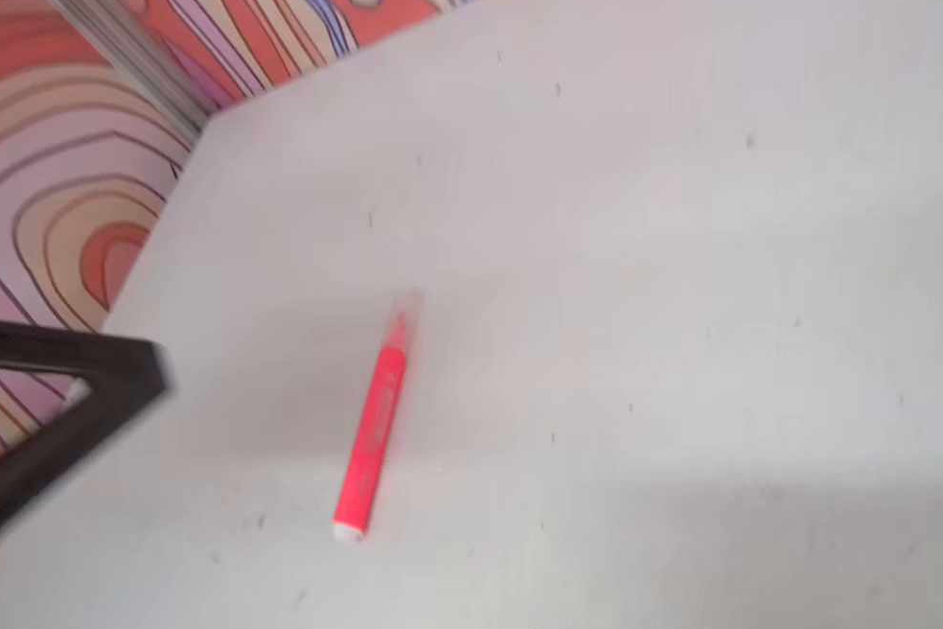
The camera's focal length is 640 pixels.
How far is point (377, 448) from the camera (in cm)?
33.6
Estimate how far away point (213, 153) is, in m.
0.646
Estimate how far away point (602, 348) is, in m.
0.302
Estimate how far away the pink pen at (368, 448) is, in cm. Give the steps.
Actual span ≈ 14.5 cm
Edge pixels: (345, 540), (408, 293)
Span in pixels = √((408 - 345)² + (540 - 293)²) = 255 px
Depth = focal length · actual span / span in pixels = 640 · 14.5 / 255 = 36.4 cm
